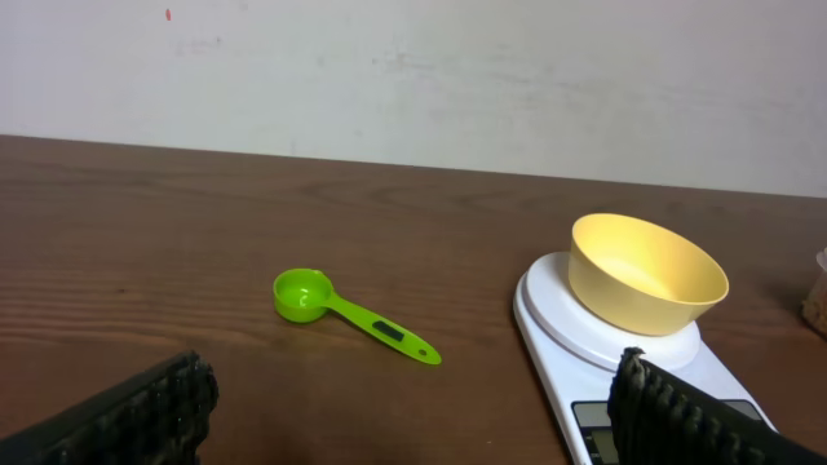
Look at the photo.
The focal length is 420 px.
<question>If the gripper moves 35 centimeters in the direction it points, is it still short of the white scale at pixel (575, 344), or not?</question>
<answer>No</answer>
<question>What about the yellow bowl at pixel (648, 279), within 16 centimeters of the jaw tips?</question>
<answer>No</answer>
<question>L/R offset to the white scale at pixel (575, 344) from the tips? Answer in a sentence.</question>
<answer>To be in line with the white scale at pixel (575, 344), the fingertips should slide 11.6 centimeters to the right.</answer>
